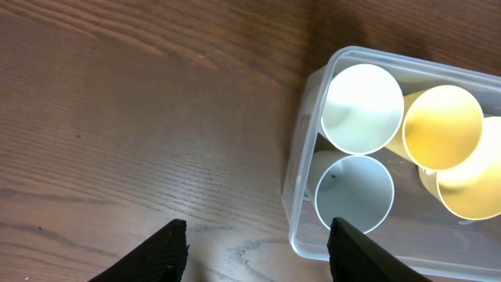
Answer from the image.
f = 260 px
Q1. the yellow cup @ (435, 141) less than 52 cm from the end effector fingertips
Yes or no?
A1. Yes.

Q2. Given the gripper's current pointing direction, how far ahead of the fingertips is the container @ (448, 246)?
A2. Close to 18.2 cm.

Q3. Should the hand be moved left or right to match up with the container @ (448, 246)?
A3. Right, that's it.

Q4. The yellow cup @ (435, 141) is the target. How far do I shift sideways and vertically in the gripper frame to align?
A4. Move 18.4 cm to the right and 3.9 cm down.

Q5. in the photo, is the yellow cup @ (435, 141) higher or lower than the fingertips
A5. In the photo, the yellow cup @ (435, 141) appears higher than the fingertips.

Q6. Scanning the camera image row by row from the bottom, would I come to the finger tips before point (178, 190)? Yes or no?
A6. Yes.

